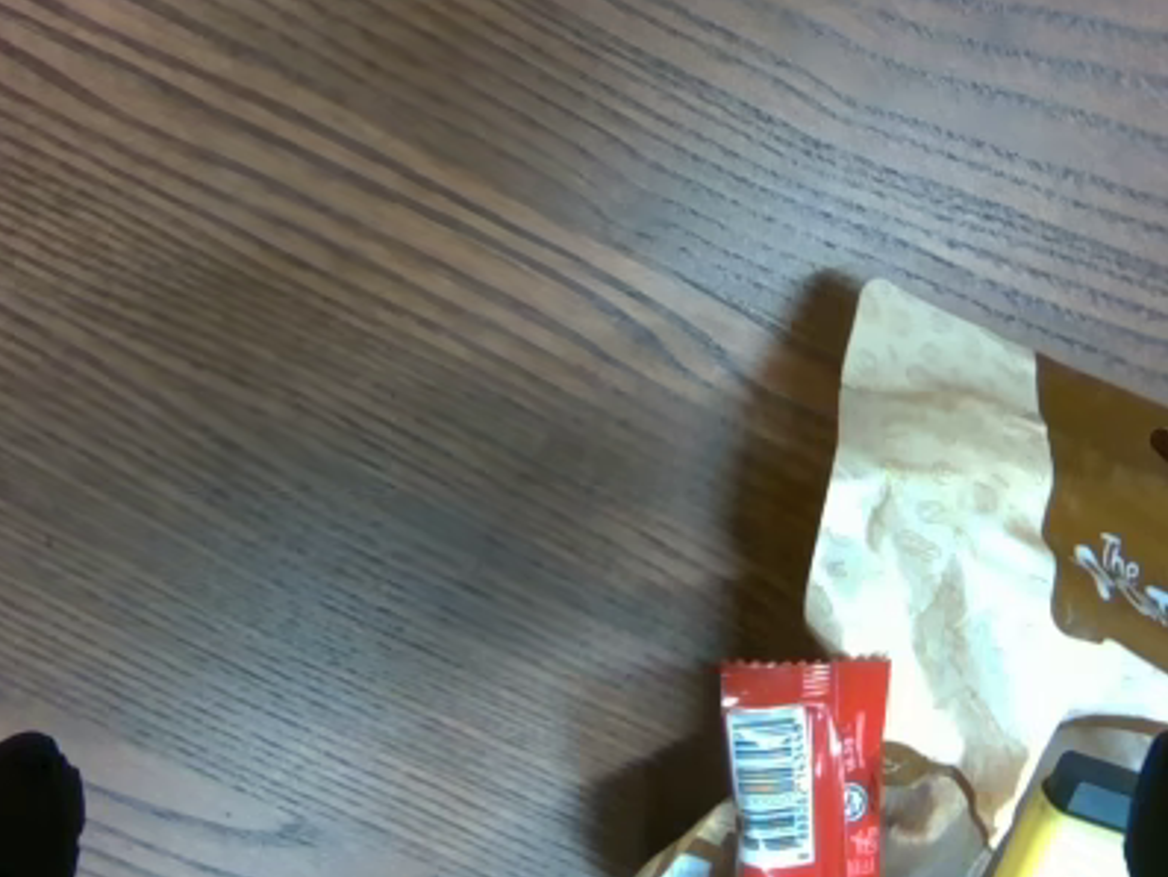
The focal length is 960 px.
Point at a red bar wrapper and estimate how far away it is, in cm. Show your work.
Pixel: (804, 710)
Edge pixels: (739, 819), (878, 819)
Apparent span = 878 - 739 = 139 px
Physical span ≈ 2.8 cm
Depth = focal length · physical span / apparent span = 960 · 2.8 / 139 = 19.3 cm
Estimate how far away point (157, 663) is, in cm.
23.0
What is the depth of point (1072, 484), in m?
0.187
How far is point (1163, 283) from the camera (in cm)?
21.8
